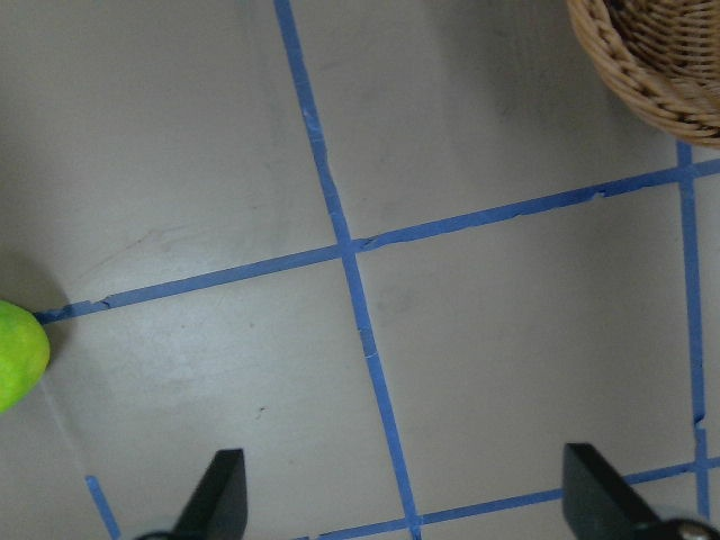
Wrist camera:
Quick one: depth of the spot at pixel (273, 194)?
13.8 in
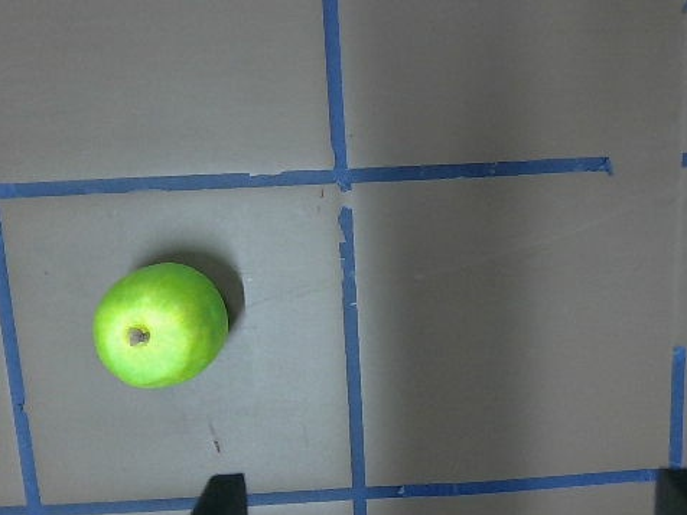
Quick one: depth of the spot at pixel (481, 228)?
18.4 in
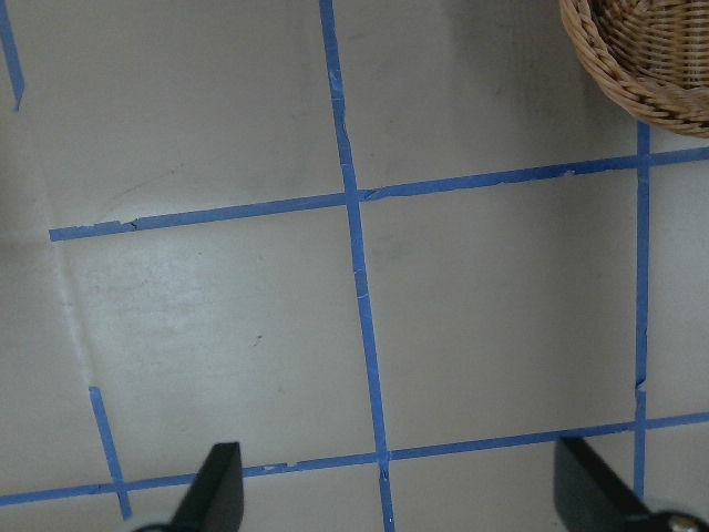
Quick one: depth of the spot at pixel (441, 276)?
16.9 in
